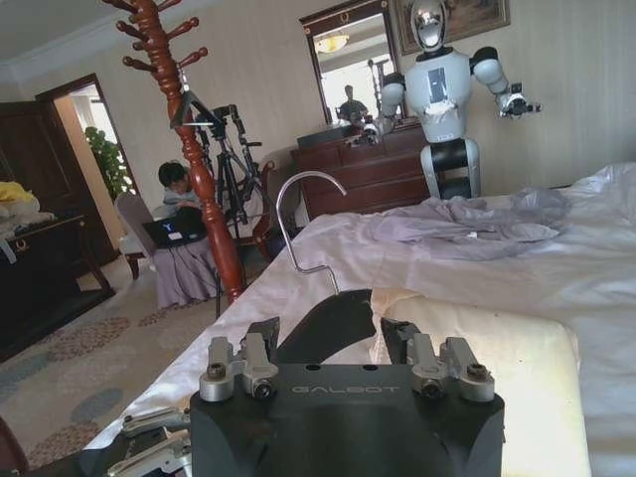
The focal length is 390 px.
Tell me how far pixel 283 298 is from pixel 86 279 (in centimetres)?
416.8

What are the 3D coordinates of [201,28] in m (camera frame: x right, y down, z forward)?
(-1.045, -1.975, 3.595)

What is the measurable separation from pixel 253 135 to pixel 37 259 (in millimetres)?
2200

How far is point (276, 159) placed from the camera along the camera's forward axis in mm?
3084

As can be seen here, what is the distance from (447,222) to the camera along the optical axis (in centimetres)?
121.0

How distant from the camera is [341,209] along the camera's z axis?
10.758ft

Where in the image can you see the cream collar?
(532,383)

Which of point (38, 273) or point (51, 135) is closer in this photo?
point (38, 273)

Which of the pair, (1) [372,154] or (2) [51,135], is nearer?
(1) [372,154]

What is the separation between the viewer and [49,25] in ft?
11.739

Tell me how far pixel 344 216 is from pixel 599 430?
51.30 inches

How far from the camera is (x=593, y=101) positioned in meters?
2.888

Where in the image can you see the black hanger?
(328, 322)

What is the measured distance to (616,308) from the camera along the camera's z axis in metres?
0.661

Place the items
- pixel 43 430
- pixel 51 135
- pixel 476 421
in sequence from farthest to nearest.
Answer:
pixel 51 135, pixel 43 430, pixel 476 421

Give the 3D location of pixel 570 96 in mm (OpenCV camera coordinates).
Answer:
(1946, -1089, 2924)

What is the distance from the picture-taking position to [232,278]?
4.948 ft

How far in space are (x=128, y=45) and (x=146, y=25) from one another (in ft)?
10.513

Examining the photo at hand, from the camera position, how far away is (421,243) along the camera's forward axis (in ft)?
3.803
